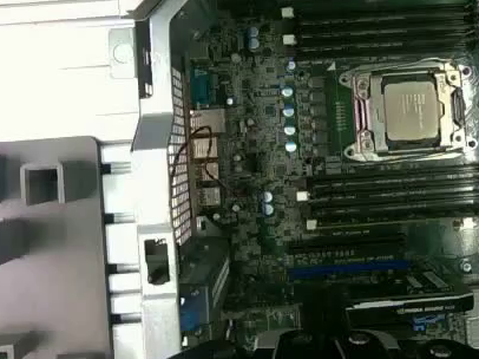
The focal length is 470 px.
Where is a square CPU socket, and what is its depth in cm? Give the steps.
Position in the image: (413, 117)
Opposite edges: (409, 80), (413, 140)
Apparent size = sqrt((413 - 409)^2 + (140 - 80)^2) = 60 px
Physical size: about 4.6 cm
Distance = focal length * physical size / apparent size = 470 * 4.6 / 60 = 36.0 cm
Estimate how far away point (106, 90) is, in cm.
37.2
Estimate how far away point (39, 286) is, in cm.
35.9
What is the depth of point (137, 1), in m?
0.21
